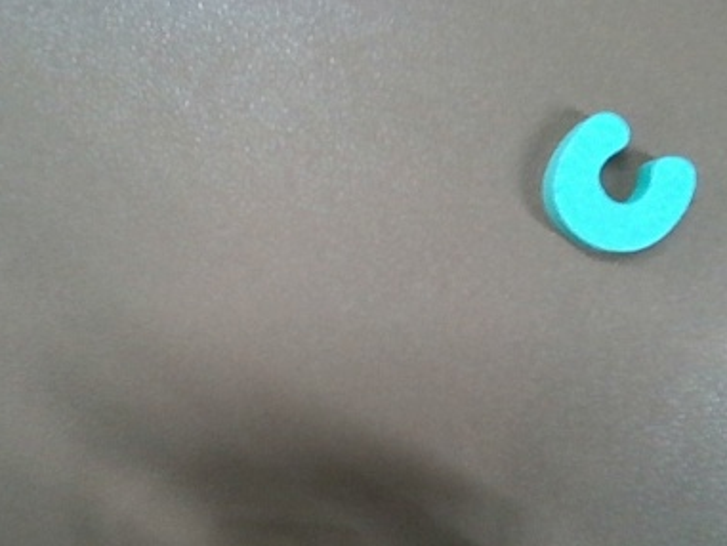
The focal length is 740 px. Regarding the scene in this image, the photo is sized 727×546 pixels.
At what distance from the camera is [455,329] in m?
0.14

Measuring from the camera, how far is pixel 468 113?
143 millimetres

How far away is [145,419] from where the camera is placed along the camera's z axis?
0.476 feet

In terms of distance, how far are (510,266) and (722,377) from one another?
47 millimetres

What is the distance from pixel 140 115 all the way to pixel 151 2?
0.02 meters

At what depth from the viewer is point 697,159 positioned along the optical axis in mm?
143

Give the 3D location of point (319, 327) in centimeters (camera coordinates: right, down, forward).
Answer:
(-0.9, 1.1, 14.4)

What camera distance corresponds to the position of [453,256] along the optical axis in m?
0.14

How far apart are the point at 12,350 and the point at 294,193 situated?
0.06 m

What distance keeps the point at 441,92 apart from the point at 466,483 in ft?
0.25

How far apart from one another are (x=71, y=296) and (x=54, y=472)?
0.119 ft

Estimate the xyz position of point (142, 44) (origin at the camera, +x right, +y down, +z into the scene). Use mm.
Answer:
(-42, -42, 141)

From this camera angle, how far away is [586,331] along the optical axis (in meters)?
0.14

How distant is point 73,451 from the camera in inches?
5.72

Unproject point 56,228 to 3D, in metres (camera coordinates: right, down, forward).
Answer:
(-0.060, -0.009, 0.143)

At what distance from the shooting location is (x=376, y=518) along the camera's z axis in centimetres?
14.7

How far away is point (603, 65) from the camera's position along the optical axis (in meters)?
0.14
